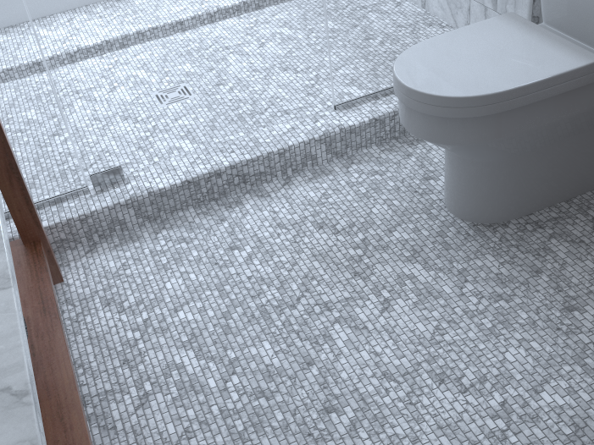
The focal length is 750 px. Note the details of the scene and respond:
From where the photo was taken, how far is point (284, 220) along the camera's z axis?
2207mm

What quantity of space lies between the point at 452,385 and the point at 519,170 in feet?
2.10

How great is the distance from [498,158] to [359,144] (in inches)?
22.8

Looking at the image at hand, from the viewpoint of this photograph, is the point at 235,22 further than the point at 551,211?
Yes

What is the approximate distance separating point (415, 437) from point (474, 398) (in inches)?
6.4

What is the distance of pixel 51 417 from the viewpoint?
1.51 m

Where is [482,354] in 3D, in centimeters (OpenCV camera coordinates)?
(42, 30, 174)

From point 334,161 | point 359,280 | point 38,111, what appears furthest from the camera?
point 38,111

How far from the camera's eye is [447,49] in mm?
1942

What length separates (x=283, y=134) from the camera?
2.38 meters

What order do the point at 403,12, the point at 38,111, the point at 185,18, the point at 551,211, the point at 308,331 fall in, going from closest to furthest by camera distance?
the point at 308,331, the point at 551,211, the point at 38,111, the point at 185,18, the point at 403,12

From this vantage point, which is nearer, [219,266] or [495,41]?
[495,41]

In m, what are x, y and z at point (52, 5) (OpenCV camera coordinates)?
(-1.55, -1.38, 4.67)

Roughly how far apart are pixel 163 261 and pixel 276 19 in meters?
2.86

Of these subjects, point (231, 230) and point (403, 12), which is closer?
point (231, 230)

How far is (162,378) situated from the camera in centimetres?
178

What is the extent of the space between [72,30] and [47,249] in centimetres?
289

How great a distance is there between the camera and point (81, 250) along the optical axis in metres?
2.20

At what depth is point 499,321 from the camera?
1810mm

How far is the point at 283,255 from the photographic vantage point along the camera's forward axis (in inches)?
82.0

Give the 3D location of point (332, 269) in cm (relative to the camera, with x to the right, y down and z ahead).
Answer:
(9, 13, 201)

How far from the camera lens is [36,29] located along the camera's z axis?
15.1ft

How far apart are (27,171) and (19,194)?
87.8 inches
